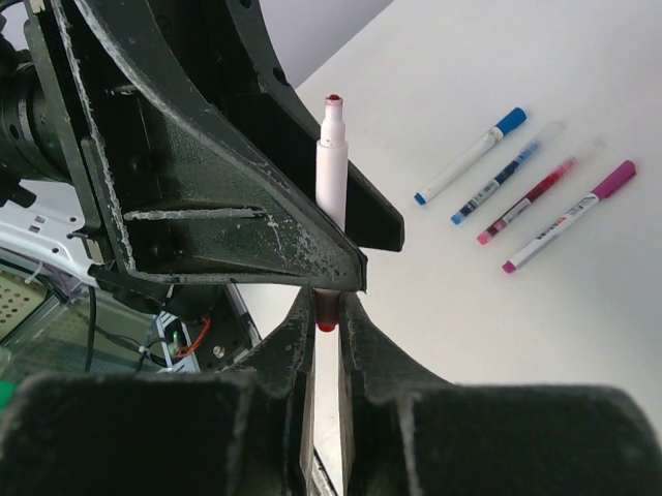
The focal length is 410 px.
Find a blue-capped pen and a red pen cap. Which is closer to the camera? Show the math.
Blue-capped pen: pixel (552, 129), depth ~ 40.6 cm
Red pen cap: pixel (626, 171), depth ~ 34.5 cm
Compare the depths: 34.5 < 40.6
Answer: red pen cap
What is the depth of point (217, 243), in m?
0.139
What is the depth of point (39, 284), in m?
0.703
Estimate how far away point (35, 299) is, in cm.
71.2
